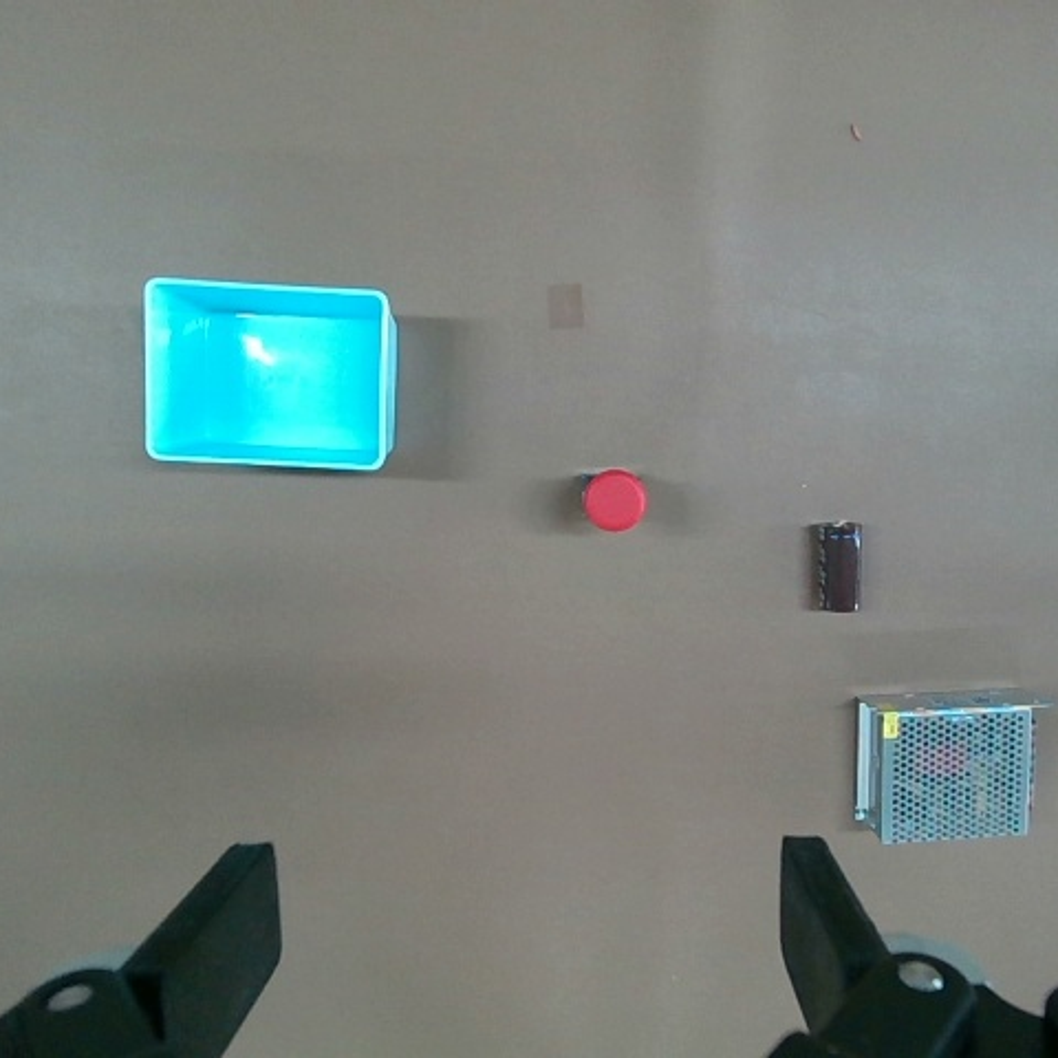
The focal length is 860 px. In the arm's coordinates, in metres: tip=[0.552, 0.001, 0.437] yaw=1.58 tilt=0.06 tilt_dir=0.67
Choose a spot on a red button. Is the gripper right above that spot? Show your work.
Red button: pixel (613, 497)
Going straight down, the gripper lands at: (551, 541)
Error right in the picture ≈ 0.040 m
Error up in the picture ≈ 0.038 m
Picture right, in the arm's axes = (cos(yaw), sin(yaw)) = (cos(1.58), sin(1.58)) = (-0.009, 1.000)
Picture up, in the arm's axes = (-sin(yaw), cos(yaw)) = (-1.000, -0.009)
Move = error right · picture right + error up · picture up = 0.040 · (-0.009, 1.000) + 0.038 · (-1.000, -0.009) = (-0.038, 0.040) m
New position = tip + move = (0.552, 0.001) + (-0.038, 0.040) = (0.514, 0.041) m
Length of the move = √((-0.038)² + 0.040²) = 0.055 m
Lined up (within 0.02 m)? 0.055 ≥ 0.02, so no
